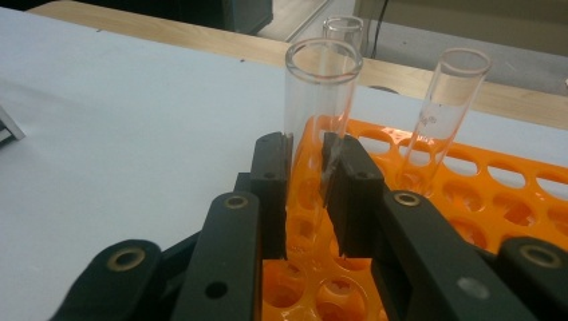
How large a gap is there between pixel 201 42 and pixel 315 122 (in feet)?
1.22

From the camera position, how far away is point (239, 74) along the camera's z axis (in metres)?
0.30

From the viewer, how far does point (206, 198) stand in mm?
192

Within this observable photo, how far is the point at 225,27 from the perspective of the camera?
1393mm

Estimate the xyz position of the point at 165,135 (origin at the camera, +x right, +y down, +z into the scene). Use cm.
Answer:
(-9.5, -2.0, 23.3)

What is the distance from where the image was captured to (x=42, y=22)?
375 millimetres

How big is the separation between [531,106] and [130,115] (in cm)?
39.9

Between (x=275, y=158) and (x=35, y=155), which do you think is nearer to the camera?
(x=275, y=158)

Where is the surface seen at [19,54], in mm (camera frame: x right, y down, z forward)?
(-288, -116, 316)

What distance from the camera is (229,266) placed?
0.05 meters

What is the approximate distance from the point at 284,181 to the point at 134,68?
29.1cm

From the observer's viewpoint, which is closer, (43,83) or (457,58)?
(457,58)

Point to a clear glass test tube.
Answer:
(322, 100)

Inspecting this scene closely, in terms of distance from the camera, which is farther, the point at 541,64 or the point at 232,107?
the point at 541,64

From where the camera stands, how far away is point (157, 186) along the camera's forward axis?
198 millimetres

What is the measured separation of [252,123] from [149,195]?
0.10 m

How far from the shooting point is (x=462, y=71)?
0.292 ft

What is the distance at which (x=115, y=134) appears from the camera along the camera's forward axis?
233 millimetres
